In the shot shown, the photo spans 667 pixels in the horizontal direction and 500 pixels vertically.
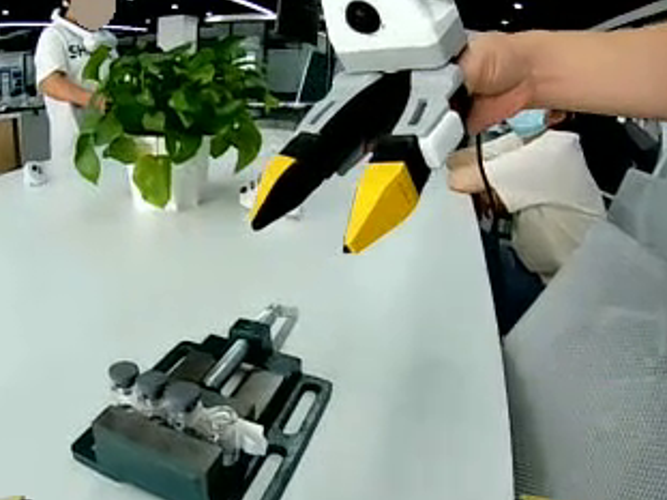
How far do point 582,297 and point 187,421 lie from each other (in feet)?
1.113

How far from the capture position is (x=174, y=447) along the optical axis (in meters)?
0.213

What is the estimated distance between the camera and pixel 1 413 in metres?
0.255

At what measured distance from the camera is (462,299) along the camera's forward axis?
53.6 cm

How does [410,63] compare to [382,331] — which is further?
[382,331]

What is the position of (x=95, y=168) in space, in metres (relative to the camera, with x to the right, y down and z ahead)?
(-0.371, -0.141, 0.645)

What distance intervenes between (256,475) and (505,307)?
100.0 cm

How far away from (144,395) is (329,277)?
337 mm

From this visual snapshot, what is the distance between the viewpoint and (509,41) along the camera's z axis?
0.916 feet

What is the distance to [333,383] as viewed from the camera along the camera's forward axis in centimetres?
35.5

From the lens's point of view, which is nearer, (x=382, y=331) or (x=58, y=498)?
(x=58, y=498)

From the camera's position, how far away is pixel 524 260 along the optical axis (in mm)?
1119

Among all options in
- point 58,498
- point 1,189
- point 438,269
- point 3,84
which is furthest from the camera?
point 3,84

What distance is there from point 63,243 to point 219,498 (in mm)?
509

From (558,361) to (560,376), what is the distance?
0.051ft

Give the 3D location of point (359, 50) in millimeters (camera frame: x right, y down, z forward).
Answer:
(20, -128, 271)

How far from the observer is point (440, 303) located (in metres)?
0.519

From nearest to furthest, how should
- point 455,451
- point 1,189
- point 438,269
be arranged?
point 455,451, point 438,269, point 1,189

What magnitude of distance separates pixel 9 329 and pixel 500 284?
1092mm

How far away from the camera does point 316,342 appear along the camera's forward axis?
41.0cm

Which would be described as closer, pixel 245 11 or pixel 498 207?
pixel 498 207

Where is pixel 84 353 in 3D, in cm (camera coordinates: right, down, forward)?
(-21.5, 8.6, 34.4)

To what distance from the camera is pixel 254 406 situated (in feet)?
0.833
